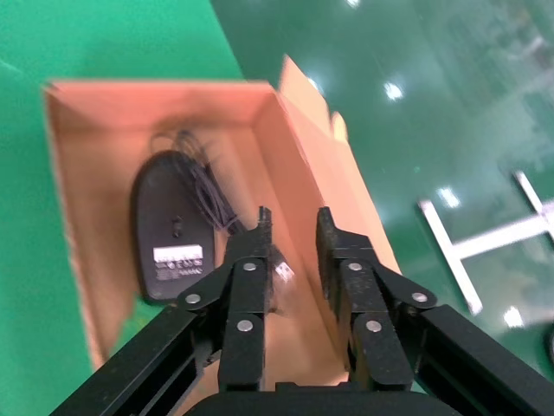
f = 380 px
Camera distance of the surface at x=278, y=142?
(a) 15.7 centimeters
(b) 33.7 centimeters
b
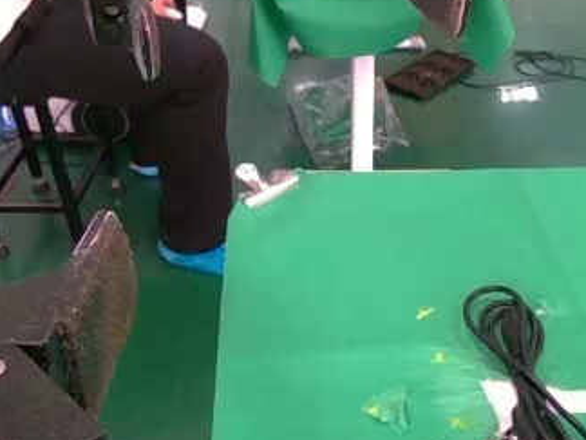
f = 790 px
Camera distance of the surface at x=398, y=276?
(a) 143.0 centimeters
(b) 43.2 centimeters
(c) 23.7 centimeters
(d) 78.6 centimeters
d
